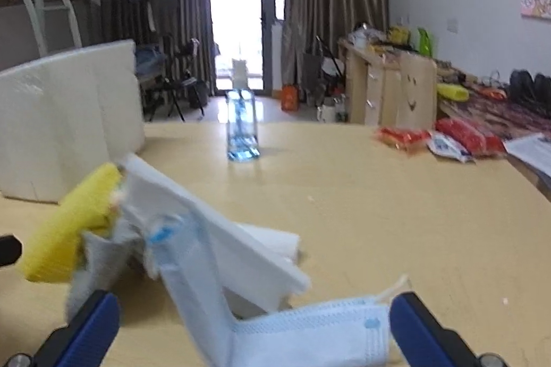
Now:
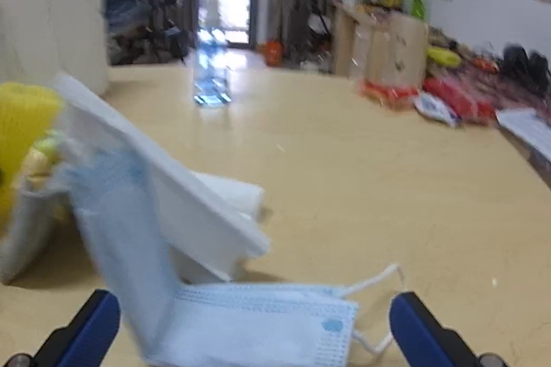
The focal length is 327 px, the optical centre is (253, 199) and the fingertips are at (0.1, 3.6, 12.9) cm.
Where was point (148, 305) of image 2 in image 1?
[219, 340]
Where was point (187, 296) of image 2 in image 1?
[242, 329]
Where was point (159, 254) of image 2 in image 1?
[220, 297]
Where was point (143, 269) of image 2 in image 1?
[210, 307]
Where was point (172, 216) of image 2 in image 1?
[227, 264]
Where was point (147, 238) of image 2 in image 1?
[212, 284]
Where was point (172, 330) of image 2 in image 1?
[237, 357]
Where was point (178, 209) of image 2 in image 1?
[230, 258]
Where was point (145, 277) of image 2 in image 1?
[214, 317]
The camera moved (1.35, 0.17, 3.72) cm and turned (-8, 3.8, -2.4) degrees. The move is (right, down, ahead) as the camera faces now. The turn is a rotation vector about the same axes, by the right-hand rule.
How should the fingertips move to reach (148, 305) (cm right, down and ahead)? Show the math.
Same point in image 1: (219, 340)
Lens distortion: too large to triangulate
Depth ~ 14.1 cm
Right of the camera ~ -4.9 cm
Down from the camera ~ 4.9 cm
From the fingertips = (right, down, depth) - fingertips = (-4.9, 4.9, 14.1) - (0.1, 3.6, 12.9) = (-5.0, 1.3, 1.2) cm
Would closing now pinch that exact spot? maybe
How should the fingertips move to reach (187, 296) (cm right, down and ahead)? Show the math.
Same point in image 1: (242, 329)
Lens distortion: too large to triangulate
Depth ~ 16.3 cm
Right of the camera ~ -3.5 cm
Down from the camera ~ 5.1 cm
From the fingertips = (right, down, depth) - fingertips = (-3.5, 5.1, 16.3) - (0.1, 3.6, 12.9) = (-3.6, 1.5, 3.4) cm
Would closing now pinch that exact spot? no
